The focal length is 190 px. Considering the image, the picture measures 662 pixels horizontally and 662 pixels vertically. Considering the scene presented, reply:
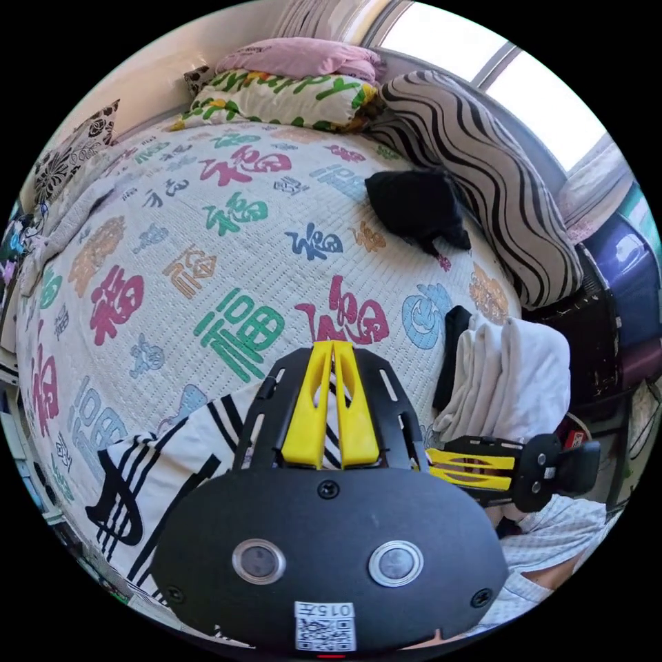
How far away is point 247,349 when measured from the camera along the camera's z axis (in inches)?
9.30

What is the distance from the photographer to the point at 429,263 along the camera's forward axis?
38.3 centimetres

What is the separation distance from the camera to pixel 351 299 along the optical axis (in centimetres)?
29.7

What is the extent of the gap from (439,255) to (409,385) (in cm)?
33.0

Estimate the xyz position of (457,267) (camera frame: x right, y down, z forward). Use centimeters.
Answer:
(31.7, -17.9, 41.9)

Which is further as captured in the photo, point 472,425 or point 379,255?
point 379,255

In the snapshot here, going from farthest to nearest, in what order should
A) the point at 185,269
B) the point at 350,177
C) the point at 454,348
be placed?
the point at 350,177 > the point at 454,348 > the point at 185,269

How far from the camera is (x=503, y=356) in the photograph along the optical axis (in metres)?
0.19

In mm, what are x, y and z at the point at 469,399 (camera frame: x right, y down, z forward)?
(198, 91, 233)

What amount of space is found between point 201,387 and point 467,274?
60.9cm

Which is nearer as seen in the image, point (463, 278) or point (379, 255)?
point (379, 255)

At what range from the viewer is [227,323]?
9.33 inches

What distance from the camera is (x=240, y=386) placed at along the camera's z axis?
222 millimetres

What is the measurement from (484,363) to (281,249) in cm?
35.0

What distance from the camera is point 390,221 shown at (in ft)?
1.17

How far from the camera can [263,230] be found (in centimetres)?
29.0

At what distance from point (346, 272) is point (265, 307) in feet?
0.46

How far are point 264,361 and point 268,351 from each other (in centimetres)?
1.5

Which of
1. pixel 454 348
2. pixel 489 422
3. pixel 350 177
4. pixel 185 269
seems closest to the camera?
pixel 489 422

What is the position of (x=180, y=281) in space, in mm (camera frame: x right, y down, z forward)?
(-234, -86, 232)

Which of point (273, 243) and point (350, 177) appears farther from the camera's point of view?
point (350, 177)

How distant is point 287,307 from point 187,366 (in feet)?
0.52

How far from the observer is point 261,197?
1.021 feet
